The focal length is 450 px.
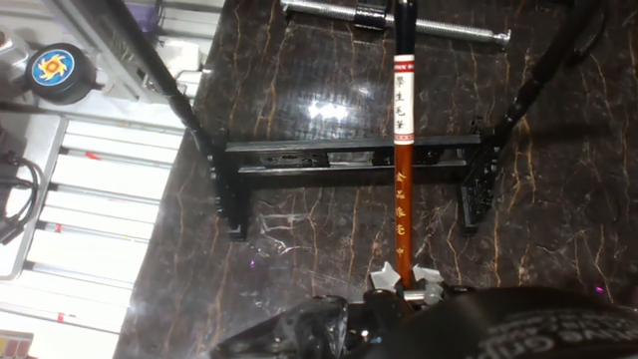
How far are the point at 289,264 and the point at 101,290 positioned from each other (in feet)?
0.643

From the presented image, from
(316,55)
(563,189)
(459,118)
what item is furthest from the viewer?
(316,55)

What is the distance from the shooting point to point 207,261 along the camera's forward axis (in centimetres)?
47.3

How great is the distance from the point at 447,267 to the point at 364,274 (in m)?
0.084

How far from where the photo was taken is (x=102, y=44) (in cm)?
45.0

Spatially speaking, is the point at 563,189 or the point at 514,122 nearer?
the point at 514,122

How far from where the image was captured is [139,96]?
0.545m

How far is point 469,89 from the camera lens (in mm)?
535

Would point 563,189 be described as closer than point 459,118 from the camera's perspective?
Yes

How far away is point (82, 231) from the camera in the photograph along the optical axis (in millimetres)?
492

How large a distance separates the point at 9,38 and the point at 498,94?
1.936 ft

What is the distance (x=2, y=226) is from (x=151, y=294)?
174 millimetres

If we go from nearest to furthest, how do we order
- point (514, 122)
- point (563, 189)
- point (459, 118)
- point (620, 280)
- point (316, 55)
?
point (514, 122) → point (620, 280) → point (563, 189) → point (459, 118) → point (316, 55)

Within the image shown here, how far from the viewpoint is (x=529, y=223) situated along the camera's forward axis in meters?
0.473

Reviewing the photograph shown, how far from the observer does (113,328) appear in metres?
0.454

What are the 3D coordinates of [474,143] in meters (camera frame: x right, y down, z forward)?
(0.123, -0.033, 0.374)

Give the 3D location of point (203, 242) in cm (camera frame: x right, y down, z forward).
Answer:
(-13.0, 6.4, 48.1)

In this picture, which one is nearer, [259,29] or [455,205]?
[455,205]

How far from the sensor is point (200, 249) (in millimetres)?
478

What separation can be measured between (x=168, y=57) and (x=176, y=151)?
0.409ft

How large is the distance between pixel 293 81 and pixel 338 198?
0.161 meters

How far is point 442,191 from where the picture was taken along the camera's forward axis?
48.9 centimetres

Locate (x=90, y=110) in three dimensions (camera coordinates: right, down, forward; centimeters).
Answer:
(-28.4, -8.7, 54.7)
